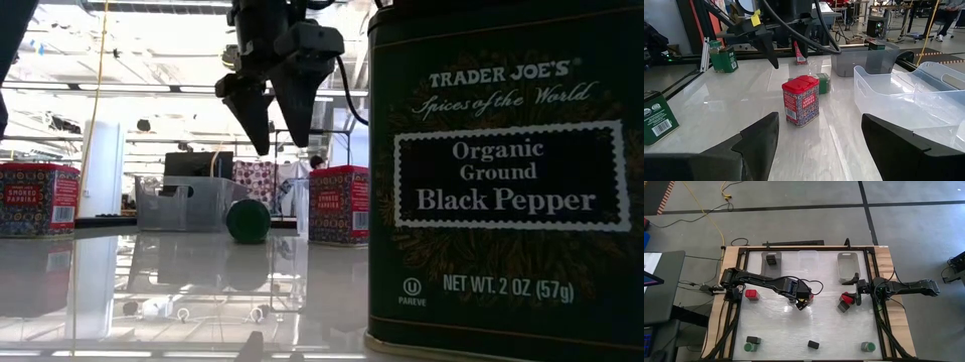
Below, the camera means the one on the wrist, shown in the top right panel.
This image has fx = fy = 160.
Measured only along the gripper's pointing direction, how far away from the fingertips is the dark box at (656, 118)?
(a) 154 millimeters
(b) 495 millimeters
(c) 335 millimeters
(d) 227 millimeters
a
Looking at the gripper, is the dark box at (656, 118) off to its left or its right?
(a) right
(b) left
b
